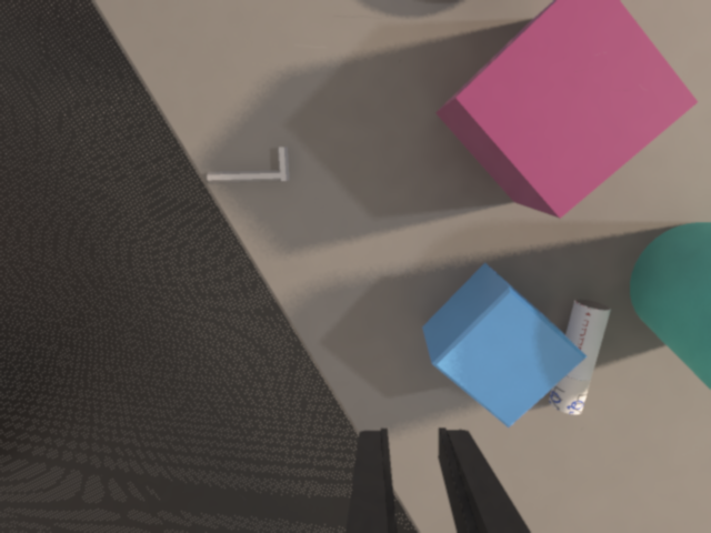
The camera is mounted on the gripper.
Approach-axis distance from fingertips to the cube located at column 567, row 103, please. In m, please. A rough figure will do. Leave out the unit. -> 0.05
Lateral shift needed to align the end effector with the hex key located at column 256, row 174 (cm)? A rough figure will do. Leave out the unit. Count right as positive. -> -6
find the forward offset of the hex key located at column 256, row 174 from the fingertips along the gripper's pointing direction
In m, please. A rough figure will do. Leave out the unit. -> 0.11
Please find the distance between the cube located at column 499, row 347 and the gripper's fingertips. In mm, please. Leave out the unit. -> 77
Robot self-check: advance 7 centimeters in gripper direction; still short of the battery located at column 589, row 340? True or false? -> true
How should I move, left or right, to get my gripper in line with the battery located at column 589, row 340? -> right
